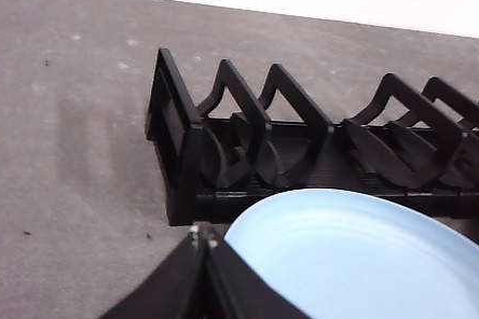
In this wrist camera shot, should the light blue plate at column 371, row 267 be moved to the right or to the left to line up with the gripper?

Left.

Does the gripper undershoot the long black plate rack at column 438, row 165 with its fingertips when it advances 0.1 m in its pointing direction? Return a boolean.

True

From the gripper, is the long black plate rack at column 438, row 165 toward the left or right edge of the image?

Right.

